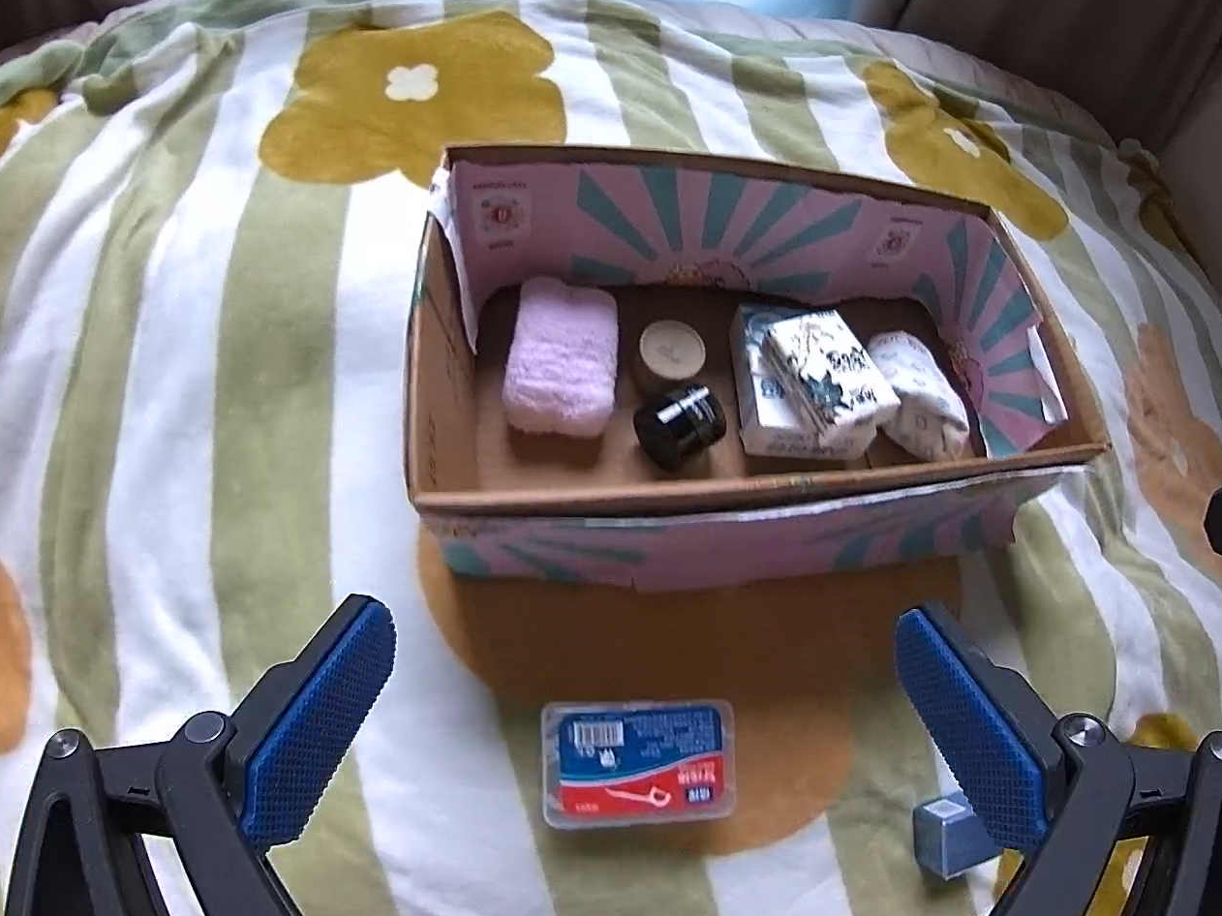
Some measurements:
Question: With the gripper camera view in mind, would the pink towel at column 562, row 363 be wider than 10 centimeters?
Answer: no

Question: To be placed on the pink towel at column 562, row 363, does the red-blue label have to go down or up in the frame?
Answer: up

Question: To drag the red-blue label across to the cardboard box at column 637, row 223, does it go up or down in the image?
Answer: up

